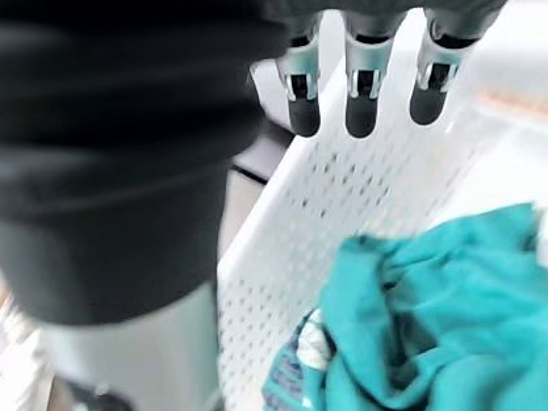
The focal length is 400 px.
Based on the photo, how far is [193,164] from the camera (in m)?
0.063

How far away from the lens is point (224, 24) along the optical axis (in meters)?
0.056

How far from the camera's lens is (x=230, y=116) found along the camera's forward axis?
0.064 meters

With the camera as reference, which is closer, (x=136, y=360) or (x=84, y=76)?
(x=84, y=76)

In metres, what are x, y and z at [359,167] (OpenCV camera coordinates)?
(0.071, -0.032, 0.321)

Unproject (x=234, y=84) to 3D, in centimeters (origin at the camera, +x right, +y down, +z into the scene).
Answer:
(-0.6, -1.9, 6.3)

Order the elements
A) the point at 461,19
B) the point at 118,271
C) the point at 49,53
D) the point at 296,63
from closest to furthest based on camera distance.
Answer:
the point at 49,53
the point at 118,271
the point at 461,19
the point at 296,63

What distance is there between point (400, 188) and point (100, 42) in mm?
319

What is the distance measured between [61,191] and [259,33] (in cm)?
3.6

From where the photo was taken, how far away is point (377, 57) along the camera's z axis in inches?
5.99

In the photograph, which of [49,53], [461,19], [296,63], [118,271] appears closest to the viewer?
[49,53]

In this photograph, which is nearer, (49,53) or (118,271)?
(49,53)

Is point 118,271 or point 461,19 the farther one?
point 461,19

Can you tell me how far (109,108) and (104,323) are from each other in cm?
4.0

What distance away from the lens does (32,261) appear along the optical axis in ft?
0.212

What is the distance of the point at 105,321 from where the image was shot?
0.073 m

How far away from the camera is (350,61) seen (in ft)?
0.522

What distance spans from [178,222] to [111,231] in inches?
0.40

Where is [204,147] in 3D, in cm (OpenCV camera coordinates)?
(-1.1, -0.9, 6.3)

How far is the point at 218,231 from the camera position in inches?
3.28

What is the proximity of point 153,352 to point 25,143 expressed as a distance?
1.92 inches

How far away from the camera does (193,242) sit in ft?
0.245
